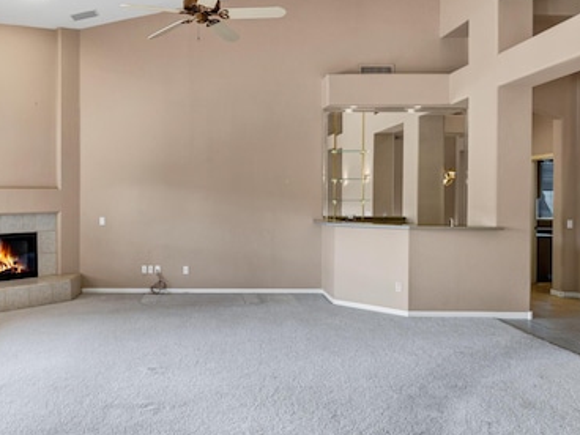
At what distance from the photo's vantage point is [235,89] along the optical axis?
703cm

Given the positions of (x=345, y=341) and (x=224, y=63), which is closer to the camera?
(x=345, y=341)

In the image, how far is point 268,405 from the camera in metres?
3.44

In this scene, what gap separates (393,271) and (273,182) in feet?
6.53

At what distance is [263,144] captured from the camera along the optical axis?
23.3 ft

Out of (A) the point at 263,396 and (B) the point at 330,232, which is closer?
(A) the point at 263,396

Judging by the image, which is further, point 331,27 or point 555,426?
point 331,27

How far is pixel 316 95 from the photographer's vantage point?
7.20 metres

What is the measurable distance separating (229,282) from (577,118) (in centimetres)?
533

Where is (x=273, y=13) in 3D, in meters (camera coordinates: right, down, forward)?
(-0.13, -1.51, 3.77)

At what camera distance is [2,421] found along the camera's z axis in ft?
9.66

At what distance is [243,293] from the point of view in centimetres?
711

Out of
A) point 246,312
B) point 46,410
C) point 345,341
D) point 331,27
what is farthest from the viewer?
point 331,27

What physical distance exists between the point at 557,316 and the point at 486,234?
4.33 ft

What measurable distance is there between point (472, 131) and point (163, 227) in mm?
4167

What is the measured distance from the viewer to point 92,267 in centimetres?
684

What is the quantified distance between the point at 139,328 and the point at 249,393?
2.02 meters

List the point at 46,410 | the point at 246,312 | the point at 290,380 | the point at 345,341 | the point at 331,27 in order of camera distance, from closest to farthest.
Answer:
the point at 46,410
the point at 290,380
the point at 345,341
the point at 246,312
the point at 331,27

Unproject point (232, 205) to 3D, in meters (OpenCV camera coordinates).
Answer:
(-0.82, -0.17, 7.09)

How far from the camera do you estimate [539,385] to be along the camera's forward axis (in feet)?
13.7

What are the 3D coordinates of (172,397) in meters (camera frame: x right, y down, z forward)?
(-0.81, 1.24, 3.47)

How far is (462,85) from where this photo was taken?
271 inches

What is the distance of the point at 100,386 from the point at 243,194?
154 inches
